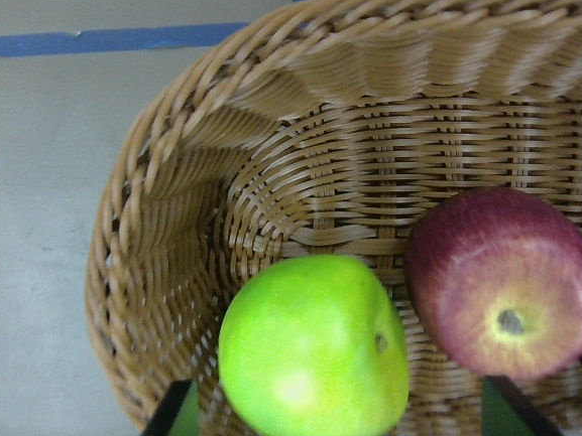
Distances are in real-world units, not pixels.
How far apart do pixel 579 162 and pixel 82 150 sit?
0.806 ft

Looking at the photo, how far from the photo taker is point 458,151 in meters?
0.224

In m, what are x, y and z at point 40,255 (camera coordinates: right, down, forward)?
(-0.134, 0.020, 0.254)

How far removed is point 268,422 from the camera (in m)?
0.186

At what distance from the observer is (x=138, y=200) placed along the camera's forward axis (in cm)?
17.1

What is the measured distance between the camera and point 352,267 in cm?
19.3

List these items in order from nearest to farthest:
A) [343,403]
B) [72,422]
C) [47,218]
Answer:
[343,403], [47,218], [72,422]

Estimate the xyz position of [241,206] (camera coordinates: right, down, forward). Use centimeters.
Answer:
(-2.4, -0.5, 23.3)

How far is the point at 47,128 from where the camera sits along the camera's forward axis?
236 mm

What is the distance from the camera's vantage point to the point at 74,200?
245mm

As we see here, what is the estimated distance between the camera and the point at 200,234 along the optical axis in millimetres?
233

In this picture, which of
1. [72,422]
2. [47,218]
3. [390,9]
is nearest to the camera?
[390,9]

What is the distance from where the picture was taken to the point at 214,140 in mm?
189

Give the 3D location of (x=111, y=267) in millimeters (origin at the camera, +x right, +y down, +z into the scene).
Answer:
(-68, 19, 178)

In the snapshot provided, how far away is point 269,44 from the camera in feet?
0.514

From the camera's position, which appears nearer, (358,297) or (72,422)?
(358,297)

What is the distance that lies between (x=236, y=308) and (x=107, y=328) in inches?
1.99

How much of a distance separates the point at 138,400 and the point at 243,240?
0.086 meters

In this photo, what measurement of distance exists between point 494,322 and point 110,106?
19.9 cm

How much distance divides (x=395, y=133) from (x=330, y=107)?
0.034 m

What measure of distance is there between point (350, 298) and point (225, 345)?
0.055m

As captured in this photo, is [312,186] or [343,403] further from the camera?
[312,186]
